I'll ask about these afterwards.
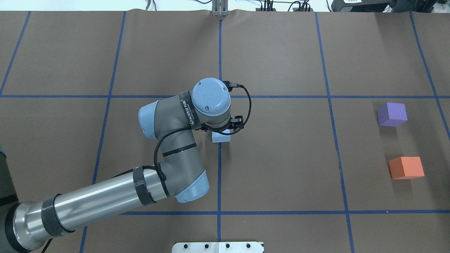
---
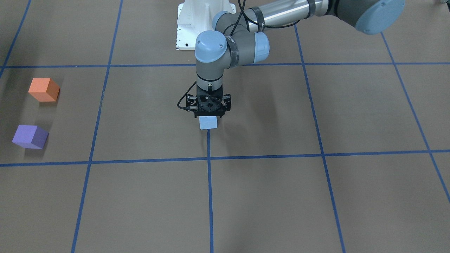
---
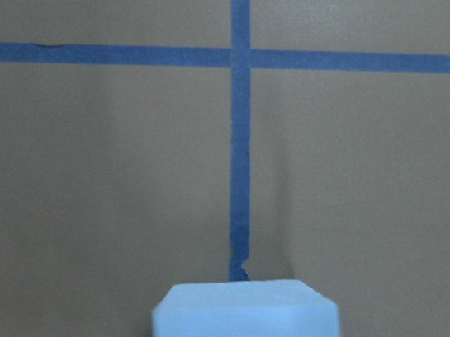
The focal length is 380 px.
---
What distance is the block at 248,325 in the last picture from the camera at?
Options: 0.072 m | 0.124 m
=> 0.124 m
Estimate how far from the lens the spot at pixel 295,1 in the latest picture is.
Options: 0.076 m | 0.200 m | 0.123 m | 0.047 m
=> 0.200 m
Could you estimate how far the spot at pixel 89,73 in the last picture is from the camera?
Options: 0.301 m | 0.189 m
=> 0.189 m
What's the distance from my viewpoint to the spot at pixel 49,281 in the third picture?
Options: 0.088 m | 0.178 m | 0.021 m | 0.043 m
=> 0.178 m
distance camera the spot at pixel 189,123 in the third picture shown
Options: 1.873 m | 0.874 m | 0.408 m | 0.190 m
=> 0.190 m
